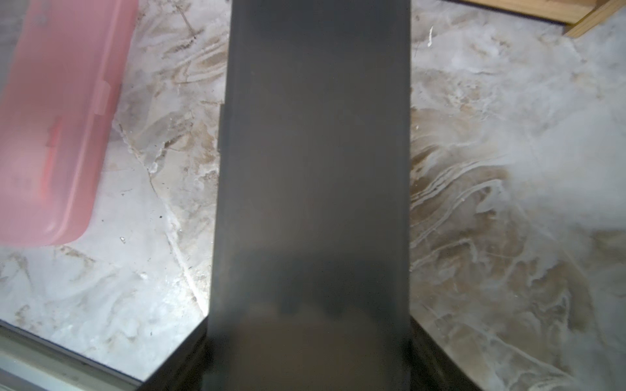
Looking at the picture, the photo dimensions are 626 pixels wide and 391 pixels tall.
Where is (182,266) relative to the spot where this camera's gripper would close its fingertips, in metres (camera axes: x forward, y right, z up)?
(0.070, -0.095, 0.001)

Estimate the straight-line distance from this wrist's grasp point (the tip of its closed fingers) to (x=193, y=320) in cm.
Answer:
11.2

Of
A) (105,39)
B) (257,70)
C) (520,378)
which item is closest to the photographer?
(257,70)

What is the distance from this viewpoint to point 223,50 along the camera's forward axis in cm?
18.9

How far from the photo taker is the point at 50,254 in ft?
0.556

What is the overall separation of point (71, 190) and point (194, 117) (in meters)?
0.098

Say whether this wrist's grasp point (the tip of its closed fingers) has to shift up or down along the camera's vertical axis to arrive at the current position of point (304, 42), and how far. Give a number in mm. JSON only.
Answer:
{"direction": "up", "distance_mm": 106}

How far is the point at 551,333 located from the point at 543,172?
10.8 centimetres

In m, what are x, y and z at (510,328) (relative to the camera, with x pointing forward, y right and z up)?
(0.155, 0.142, -0.088)

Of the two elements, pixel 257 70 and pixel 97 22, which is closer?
pixel 257 70

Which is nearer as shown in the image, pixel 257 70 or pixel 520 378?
pixel 257 70

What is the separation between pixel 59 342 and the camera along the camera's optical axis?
161 millimetres

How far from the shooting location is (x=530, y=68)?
0.590 feet

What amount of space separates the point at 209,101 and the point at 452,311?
240 millimetres

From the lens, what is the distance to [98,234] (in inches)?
6.71

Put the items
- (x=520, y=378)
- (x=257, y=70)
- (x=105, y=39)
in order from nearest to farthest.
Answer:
(x=257, y=70) → (x=520, y=378) → (x=105, y=39)

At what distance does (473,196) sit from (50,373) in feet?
1.099

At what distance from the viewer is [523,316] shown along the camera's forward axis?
156 mm

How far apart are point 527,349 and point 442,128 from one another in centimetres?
15.9

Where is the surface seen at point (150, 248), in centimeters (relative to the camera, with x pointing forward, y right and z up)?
(16.8, -12.1, -3.8)

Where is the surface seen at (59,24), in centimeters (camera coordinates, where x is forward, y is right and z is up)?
(17.4, -19.8, 12.6)

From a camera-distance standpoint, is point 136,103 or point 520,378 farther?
point 136,103

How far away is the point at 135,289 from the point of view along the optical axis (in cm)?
16.4

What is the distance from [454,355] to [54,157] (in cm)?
31.6

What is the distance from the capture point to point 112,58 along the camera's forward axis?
0.175 m

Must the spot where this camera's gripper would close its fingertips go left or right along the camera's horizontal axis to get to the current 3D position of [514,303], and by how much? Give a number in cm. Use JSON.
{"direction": "right", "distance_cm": 14.7}

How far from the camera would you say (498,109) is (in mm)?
176
